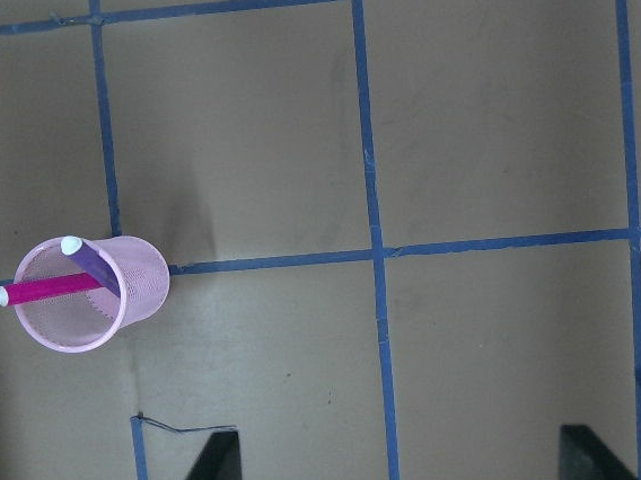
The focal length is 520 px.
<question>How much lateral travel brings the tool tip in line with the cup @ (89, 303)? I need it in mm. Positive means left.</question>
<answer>267</answer>
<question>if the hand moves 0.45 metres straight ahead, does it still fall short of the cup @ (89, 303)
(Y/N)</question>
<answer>N</answer>
